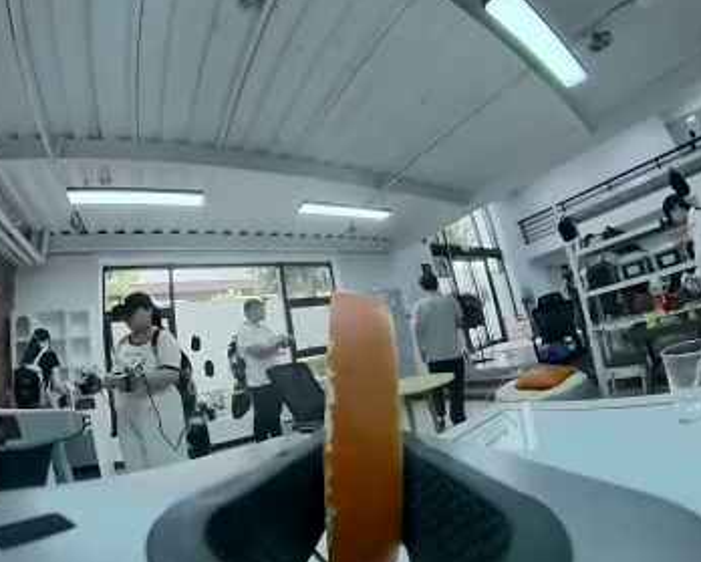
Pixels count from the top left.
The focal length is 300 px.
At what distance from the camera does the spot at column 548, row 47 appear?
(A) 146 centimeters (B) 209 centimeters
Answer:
(A)
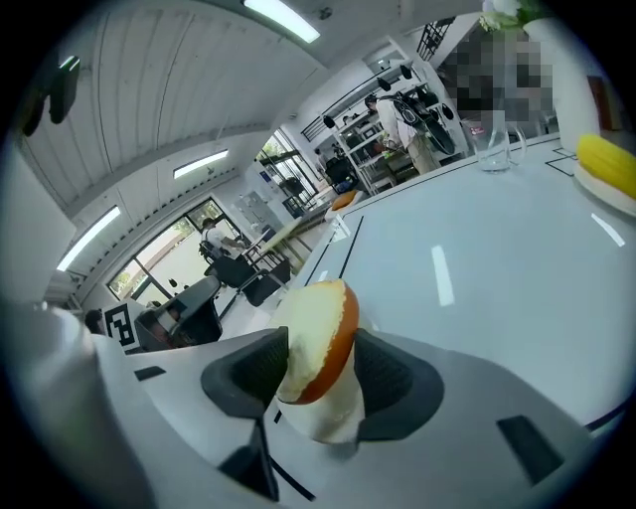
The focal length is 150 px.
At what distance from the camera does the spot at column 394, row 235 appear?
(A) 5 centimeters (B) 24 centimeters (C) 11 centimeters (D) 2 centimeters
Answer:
(B)
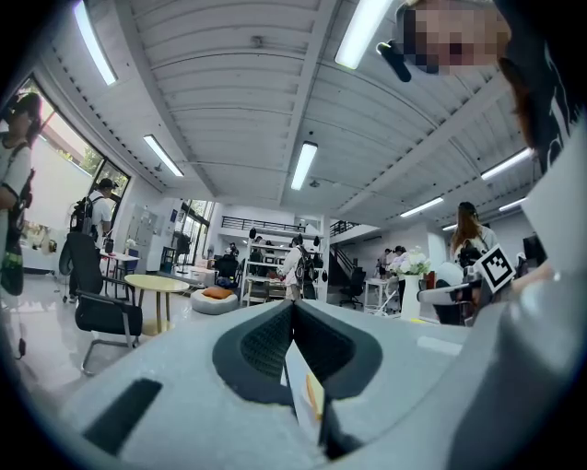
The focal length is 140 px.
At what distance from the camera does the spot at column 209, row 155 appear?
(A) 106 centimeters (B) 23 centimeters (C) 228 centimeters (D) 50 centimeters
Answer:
(C)
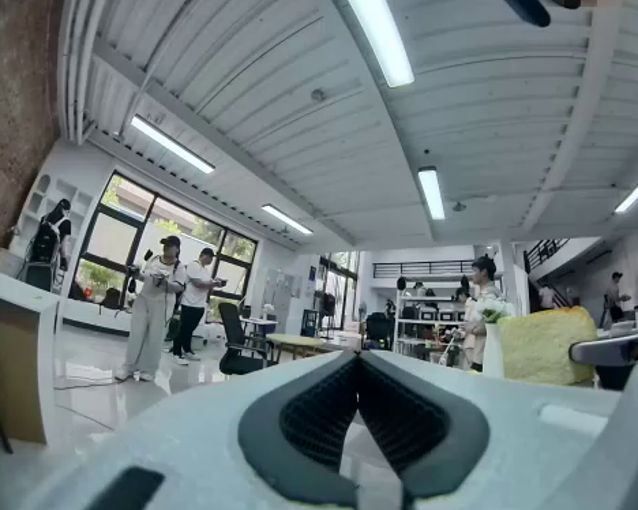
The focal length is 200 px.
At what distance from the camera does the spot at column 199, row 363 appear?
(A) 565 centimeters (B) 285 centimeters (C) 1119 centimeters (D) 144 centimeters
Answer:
(B)
